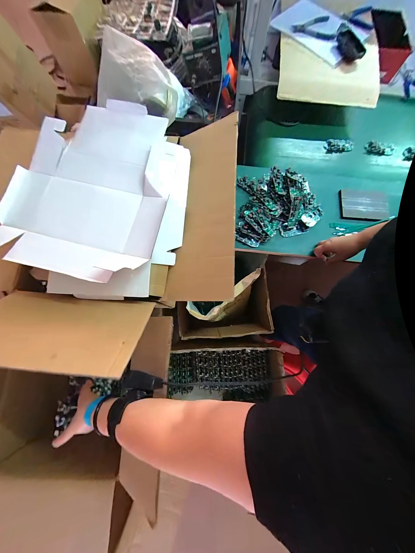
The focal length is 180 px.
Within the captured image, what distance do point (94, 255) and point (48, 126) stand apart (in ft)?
1.186

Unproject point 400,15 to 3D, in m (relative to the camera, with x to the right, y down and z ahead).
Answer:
(0.653, -0.884, 0.621)

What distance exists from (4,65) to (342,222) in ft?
4.908

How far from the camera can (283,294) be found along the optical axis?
0.927 meters

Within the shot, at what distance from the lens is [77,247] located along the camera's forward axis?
0.405m

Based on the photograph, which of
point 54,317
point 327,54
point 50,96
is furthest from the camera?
point 50,96

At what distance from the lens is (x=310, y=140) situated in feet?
2.169

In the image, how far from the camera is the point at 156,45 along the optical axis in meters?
0.586

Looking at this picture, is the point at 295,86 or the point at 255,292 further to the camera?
the point at 255,292

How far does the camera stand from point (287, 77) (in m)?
0.601

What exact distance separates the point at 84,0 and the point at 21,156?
0.485 m

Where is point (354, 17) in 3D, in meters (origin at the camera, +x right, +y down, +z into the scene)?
(0.516, -0.912, 0.647)

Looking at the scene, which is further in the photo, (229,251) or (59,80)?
(59,80)

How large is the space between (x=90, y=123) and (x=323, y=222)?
697mm

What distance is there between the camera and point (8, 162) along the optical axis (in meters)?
0.505

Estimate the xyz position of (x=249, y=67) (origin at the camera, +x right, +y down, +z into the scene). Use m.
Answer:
(0.161, -0.793, 0.697)

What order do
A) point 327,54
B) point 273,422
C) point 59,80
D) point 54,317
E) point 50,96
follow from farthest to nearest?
point 59,80 → point 50,96 → point 327,54 → point 54,317 → point 273,422

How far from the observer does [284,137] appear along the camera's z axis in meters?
0.673

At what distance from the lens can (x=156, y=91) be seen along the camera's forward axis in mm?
452

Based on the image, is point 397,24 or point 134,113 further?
point 397,24

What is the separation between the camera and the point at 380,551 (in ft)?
0.310

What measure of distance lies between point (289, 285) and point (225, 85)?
2.697ft

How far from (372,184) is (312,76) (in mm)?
408
